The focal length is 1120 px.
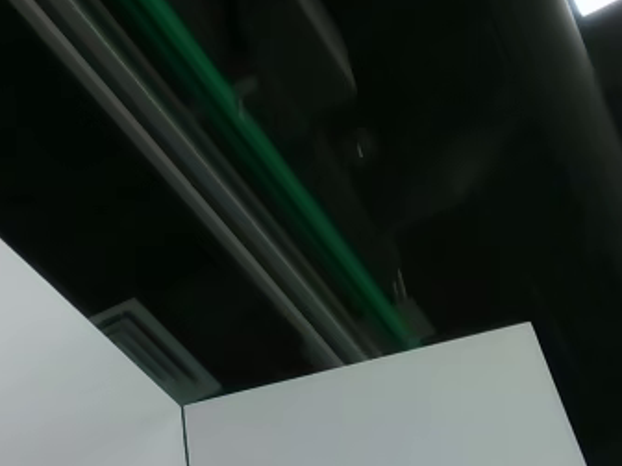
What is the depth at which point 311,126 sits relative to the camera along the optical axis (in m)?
2.988

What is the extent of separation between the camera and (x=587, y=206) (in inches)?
133.73

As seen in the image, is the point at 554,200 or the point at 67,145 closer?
the point at 67,145

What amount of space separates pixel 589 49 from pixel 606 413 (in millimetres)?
1668

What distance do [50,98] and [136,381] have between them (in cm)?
144.8

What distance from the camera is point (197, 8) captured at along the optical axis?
264.1 centimetres

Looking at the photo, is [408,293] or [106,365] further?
[408,293]

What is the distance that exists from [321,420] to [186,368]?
2045mm

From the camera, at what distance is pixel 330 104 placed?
9.589ft

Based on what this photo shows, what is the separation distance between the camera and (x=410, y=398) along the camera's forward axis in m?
1.231

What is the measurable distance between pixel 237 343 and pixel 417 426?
2027 mm

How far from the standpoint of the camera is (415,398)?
48.43 inches

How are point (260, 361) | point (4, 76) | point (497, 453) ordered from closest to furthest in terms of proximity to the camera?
point (497, 453) → point (4, 76) → point (260, 361)

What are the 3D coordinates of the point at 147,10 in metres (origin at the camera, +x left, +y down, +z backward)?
(0.357, -0.486, -2.485)

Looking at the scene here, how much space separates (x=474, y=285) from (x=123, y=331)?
1197mm

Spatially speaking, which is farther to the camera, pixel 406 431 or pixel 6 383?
pixel 406 431

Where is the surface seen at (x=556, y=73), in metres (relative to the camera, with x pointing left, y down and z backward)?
(-0.634, -0.414, -2.956)

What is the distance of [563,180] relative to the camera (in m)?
3.377

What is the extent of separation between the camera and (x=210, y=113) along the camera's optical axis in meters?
2.680

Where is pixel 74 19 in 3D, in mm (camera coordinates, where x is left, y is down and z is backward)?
(488, -442, -2358)

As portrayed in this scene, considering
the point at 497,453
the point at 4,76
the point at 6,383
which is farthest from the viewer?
the point at 4,76

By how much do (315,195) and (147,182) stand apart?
0.581m

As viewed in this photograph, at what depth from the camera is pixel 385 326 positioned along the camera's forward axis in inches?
128.09
